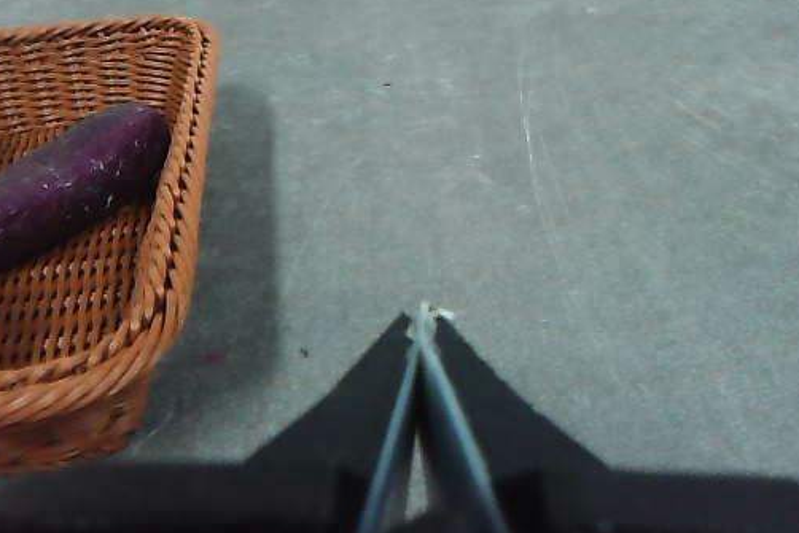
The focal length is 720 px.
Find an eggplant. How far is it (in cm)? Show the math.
Pixel: (74, 180)
Endpoints: (21, 158), (65, 239)
Size in pixels = √((65 - 21)² + (239 - 158)²) = 92 px
Actual size ≈ 4.0 cm
Distance = focal length × actual size / size in pixels = 720 × 4.0 / 92 = 31.3 cm
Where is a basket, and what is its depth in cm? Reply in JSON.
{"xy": [88, 315], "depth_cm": 28.6}
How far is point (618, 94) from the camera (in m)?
0.474
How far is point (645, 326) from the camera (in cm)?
29.8
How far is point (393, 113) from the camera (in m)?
0.454
